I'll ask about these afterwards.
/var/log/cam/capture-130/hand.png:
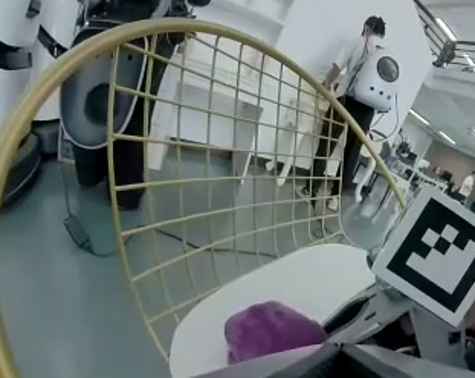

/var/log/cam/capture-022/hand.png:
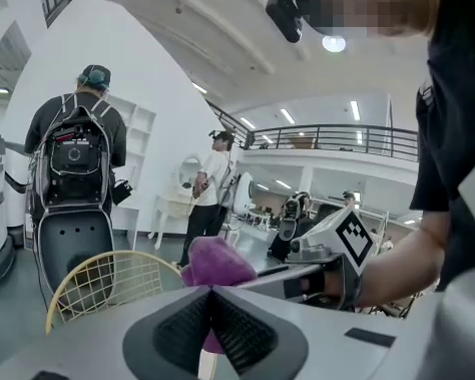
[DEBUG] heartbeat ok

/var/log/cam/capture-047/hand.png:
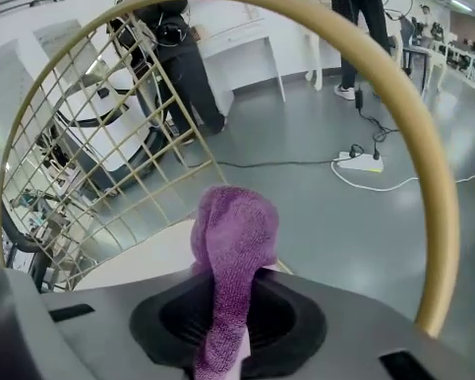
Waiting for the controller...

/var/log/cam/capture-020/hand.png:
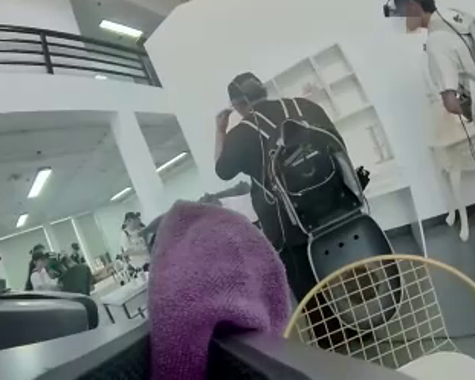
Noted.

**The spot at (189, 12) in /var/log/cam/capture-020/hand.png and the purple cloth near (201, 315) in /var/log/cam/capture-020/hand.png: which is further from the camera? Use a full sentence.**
Of the spot at (189, 12) in /var/log/cam/capture-020/hand.png and the purple cloth near (201, 315) in /var/log/cam/capture-020/hand.png, the more remote from the camera is the spot at (189, 12) in /var/log/cam/capture-020/hand.png.

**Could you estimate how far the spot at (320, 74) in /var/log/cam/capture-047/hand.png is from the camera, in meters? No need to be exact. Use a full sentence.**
Relative to the camera, the spot at (320, 74) in /var/log/cam/capture-047/hand.png sits at a depth of 1.13 m.

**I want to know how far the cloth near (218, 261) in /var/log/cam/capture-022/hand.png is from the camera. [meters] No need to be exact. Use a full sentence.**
The z-distance from the camera to the cloth near (218, 261) in /var/log/cam/capture-022/hand.png is 0.15 m.

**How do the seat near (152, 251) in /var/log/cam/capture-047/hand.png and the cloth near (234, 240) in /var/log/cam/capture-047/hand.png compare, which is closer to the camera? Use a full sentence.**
Between the seat near (152, 251) in /var/log/cam/capture-047/hand.png and the cloth near (234, 240) in /var/log/cam/capture-047/hand.png, the one more in the foreground is the cloth.

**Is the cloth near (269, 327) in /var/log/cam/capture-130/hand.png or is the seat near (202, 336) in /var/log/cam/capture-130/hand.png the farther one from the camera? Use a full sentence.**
Of the cloth near (269, 327) in /var/log/cam/capture-130/hand.png and the seat near (202, 336) in /var/log/cam/capture-130/hand.png, the one with the larger depth is the seat.

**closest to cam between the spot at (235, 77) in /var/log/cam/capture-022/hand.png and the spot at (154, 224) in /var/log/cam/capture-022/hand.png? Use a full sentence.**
Between the spot at (154, 224) in /var/log/cam/capture-022/hand.png and the spot at (235, 77) in /var/log/cam/capture-022/hand.png, the nearer to the camera turns out to be the spot at (154, 224) in /var/log/cam/capture-022/hand.png.

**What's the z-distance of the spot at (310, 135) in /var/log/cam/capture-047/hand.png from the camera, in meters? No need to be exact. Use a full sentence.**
The spot at (310, 135) in /var/log/cam/capture-047/hand.png has a depth from the camera of 0.88 m.

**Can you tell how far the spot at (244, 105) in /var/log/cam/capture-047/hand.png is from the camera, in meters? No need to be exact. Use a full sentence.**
The camera sees the spot at (244, 105) in /var/log/cam/capture-047/hand.png at a depth of 1.49 m.

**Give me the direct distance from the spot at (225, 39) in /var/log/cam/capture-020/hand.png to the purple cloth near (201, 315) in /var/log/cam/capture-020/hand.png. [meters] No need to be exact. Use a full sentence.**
Taking depth into account, the spot at (225, 39) in /var/log/cam/capture-020/hand.png and the purple cloth near (201, 315) in /var/log/cam/capture-020/hand.png are 3.05 m apart.

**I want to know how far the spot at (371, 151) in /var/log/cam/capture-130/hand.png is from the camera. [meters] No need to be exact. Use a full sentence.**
From the lens, the spot at (371, 151) in /var/log/cam/capture-130/hand.png is about 0.41 m away.

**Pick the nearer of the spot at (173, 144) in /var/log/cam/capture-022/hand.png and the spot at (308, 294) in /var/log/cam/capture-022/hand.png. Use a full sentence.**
Looking at the spot at (173, 144) in /var/log/cam/capture-022/hand.png and the spot at (308, 294) in /var/log/cam/capture-022/hand.png, the camera sits closer to the spot at (308, 294) in /var/log/cam/capture-022/hand.png.

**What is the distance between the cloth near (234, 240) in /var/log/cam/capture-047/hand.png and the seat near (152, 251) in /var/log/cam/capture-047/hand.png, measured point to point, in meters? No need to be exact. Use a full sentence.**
The distance of the cloth near (234, 240) in /var/log/cam/capture-047/hand.png from the seat near (152, 251) in /var/log/cam/capture-047/hand.png is about 0.16 m.

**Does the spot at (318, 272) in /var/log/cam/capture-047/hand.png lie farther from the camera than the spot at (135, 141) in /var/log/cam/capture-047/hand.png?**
no

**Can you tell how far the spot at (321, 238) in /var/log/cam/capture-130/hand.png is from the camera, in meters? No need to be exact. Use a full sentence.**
The camera depth at the spot at (321, 238) in /var/log/cam/capture-130/hand.png is 1.36 m.

